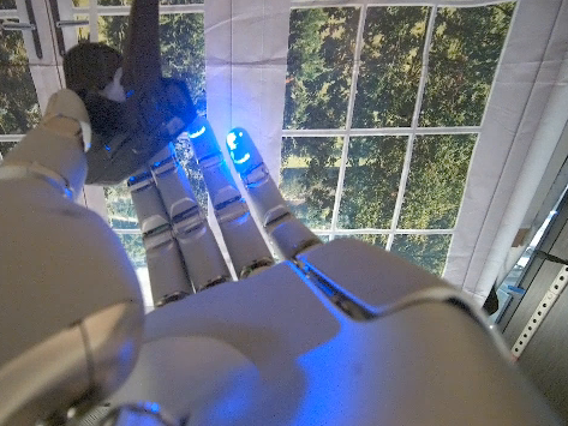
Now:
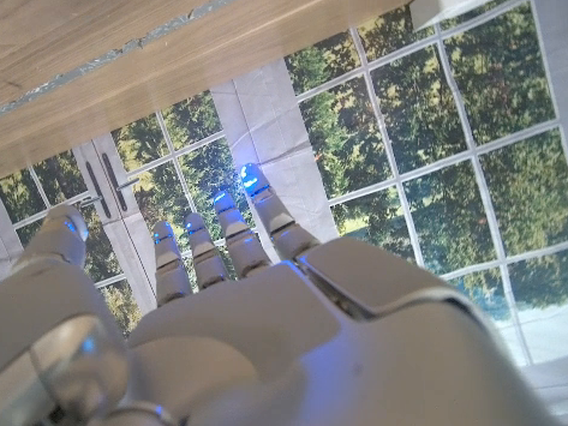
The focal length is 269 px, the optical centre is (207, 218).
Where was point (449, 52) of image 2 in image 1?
[437, 23]
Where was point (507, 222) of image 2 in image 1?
[409, 201]
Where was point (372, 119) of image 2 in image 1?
[350, 61]
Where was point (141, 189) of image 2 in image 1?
[88, 36]
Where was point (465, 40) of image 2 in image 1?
[453, 17]
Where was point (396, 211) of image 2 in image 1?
[335, 162]
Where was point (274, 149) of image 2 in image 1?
[250, 52]
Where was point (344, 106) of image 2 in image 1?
[331, 34]
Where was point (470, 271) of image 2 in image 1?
[367, 233]
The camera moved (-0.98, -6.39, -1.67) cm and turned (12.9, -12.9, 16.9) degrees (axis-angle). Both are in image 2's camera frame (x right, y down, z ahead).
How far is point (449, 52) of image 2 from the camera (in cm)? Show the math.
Same point in image 1: (437, 23)
Lens distortion: small, but non-square pixels can throw off triangulation
Estimated depth ≈ 46.2 cm
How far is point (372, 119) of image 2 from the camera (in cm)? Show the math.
Same point in image 1: (350, 61)
Lens distortion: small, but non-square pixels can throw off triangulation
Estimated depth ≈ 49.2 cm
